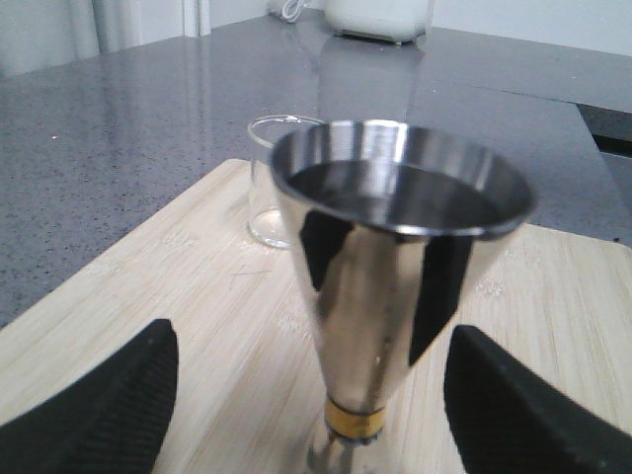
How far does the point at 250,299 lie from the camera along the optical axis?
8.96 inches

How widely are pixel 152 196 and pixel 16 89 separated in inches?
11.23

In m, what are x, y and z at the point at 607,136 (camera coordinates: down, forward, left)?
(-0.113, 0.694, -0.411)

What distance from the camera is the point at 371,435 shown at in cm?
11.5

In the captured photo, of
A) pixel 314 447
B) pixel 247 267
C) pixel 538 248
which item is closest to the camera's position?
pixel 314 447

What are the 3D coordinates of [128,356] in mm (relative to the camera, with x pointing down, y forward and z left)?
(26, 91, 35)

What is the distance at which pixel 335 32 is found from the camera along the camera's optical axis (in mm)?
1003

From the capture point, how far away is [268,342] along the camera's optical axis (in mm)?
205

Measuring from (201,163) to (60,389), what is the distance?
9.57 inches

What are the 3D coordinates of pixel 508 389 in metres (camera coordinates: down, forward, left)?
(0.030, 0.086, -0.034)

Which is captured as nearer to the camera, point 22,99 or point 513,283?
point 513,283

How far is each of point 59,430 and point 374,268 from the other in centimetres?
5.0

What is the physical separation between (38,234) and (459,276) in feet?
0.93

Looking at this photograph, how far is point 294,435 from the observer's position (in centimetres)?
16.8

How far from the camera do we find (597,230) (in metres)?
0.36

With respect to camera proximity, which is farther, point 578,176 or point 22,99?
point 22,99

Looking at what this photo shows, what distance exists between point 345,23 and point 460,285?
3.118ft

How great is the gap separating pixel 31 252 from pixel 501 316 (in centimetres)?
25.1

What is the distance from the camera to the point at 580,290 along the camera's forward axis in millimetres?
257

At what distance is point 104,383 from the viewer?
8.2cm

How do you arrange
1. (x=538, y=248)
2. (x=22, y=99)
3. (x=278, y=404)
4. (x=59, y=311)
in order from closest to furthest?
(x=278, y=404)
(x=59, y=311)
(x=538, y=248)
(x=22, y=99)

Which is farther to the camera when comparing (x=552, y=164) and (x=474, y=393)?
(x=552, y=164)

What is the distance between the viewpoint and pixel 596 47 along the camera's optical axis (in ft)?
3.65
